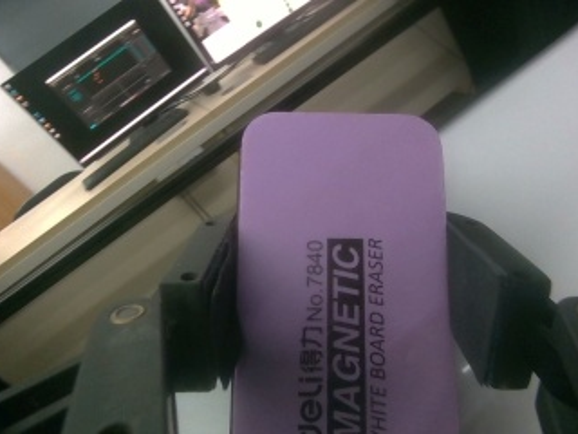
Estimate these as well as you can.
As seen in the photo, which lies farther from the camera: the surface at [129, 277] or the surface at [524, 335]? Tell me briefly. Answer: the surface at [129, 277]
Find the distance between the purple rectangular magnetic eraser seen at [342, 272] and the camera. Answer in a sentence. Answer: It's 88 millimetres away.
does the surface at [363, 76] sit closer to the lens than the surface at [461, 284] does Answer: no
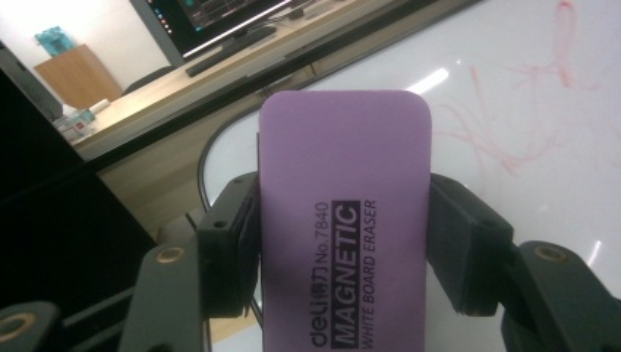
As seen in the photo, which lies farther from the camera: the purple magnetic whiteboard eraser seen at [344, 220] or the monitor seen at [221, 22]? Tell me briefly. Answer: the monitor
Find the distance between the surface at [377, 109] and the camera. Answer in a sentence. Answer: It's 85 millimetres away.
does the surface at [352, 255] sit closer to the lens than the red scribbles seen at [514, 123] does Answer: yes
